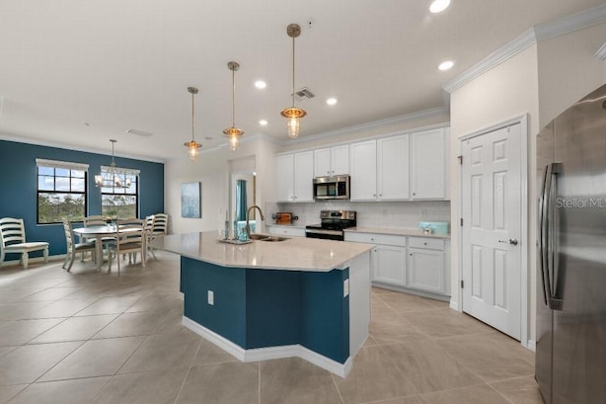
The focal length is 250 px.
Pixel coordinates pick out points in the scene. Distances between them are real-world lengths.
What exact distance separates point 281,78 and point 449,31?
5.45 ft

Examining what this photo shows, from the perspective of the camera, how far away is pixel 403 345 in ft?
7.62

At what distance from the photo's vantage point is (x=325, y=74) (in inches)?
112

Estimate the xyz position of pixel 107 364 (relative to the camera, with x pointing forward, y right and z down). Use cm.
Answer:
(199, -156, 129)

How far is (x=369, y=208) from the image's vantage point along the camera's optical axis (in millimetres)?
4548

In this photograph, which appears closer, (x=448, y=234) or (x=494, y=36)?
(x=494, y=36)

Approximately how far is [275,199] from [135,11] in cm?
387

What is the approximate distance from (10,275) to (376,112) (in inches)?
272

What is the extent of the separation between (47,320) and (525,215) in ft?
16.2

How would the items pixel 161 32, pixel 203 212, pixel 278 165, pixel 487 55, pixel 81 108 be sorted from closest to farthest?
pixel 161 32, pixel 487 55, pixel 81 108, pixel 278 165, pixel 203 212

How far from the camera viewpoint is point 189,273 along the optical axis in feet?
8.56

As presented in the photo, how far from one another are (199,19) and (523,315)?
146 inches

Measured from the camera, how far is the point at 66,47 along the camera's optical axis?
2.31 meters

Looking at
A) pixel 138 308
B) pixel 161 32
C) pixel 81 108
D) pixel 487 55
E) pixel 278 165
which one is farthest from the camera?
pixel 278 165

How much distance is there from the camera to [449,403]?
165 centimetres

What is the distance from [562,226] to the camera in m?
1.34

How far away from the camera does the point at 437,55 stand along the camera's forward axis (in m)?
2.54

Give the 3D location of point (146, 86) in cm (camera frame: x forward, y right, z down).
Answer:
(308, -192, -141)

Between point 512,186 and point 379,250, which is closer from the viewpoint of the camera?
point 512,186

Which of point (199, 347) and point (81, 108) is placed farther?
point (81, 108)

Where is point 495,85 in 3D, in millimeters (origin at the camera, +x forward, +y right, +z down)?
(2583, 1925, -1164)

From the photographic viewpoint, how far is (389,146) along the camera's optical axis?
4.03 m

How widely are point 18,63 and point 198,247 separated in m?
2.72
